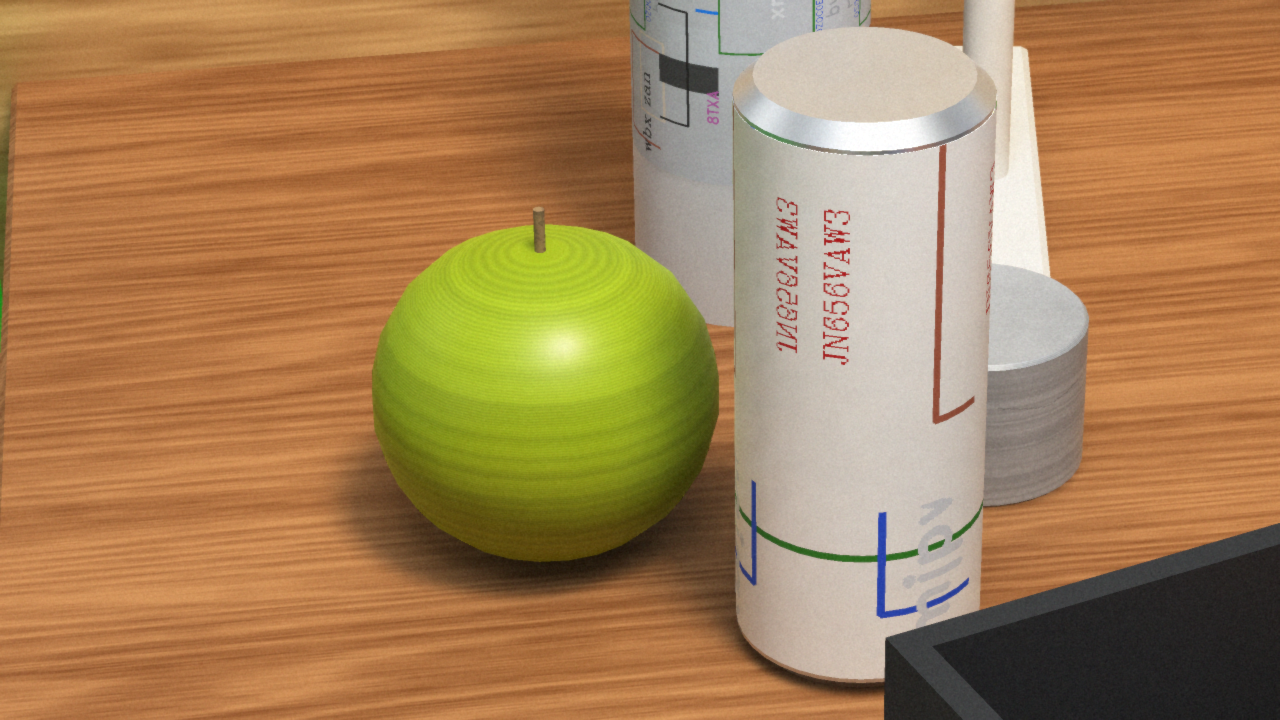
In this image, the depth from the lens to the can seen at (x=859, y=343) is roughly 27.7in.
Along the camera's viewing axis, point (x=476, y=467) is 29.9in out.
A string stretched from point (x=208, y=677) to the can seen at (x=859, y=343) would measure 6.5in.
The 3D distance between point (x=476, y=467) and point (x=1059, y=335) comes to 5.6in.
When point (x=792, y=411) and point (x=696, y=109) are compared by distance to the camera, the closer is point (x=792, y=411).
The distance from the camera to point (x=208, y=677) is 29.9in.
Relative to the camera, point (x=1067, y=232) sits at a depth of 36.6in.
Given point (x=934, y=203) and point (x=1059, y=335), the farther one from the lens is point (x=1059, y=335).
